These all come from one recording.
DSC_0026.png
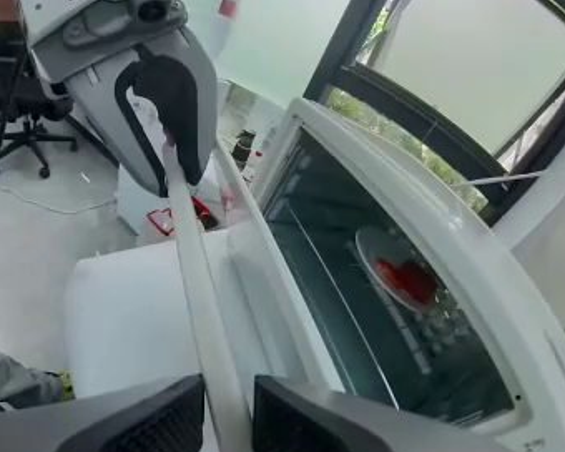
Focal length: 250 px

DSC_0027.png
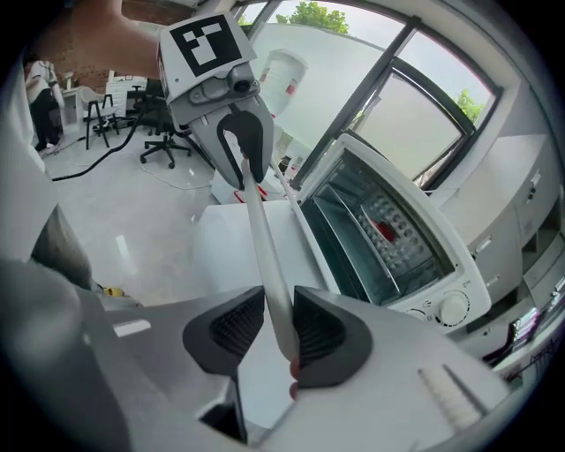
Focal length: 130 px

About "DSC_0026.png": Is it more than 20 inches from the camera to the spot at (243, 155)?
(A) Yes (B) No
A
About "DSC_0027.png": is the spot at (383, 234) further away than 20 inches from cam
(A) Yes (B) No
B
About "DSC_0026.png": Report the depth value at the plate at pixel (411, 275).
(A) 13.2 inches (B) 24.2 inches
A
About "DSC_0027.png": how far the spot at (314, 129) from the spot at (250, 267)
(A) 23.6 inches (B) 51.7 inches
B
